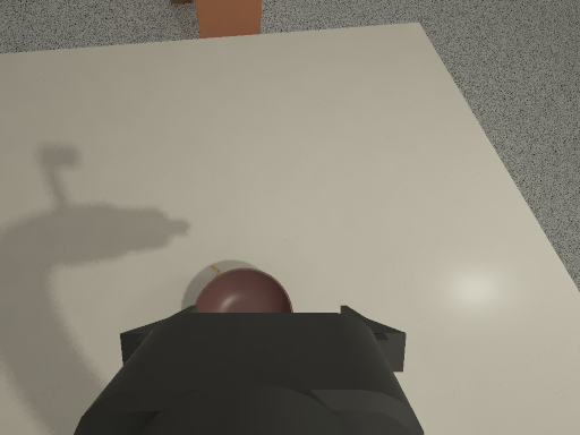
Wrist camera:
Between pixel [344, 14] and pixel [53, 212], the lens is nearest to pixel [53, 212].
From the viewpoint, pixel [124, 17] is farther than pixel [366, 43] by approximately 90.0 cm.
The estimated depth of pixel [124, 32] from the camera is 161.7 cm.
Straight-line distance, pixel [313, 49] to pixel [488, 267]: 62.1 cm.
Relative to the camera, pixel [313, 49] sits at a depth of 71.9 cm.
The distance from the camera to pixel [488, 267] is 57.3 cm.
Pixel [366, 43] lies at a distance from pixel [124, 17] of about 158.9 cm.
